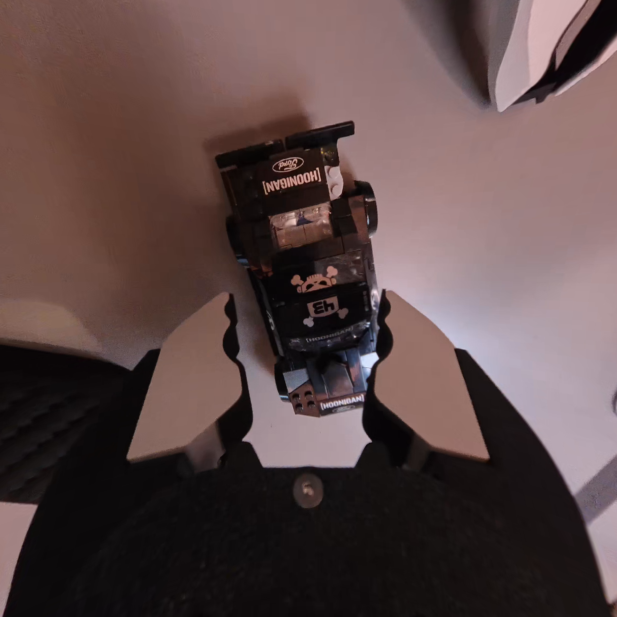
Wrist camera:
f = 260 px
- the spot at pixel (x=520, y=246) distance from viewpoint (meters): 0.17
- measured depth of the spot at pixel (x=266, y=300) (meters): 0.14
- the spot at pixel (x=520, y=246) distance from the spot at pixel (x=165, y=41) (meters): 0.23
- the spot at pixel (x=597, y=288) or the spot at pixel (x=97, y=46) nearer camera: spot at pixel (x=97, y=46)
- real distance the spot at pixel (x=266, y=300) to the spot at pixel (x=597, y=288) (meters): 0.23
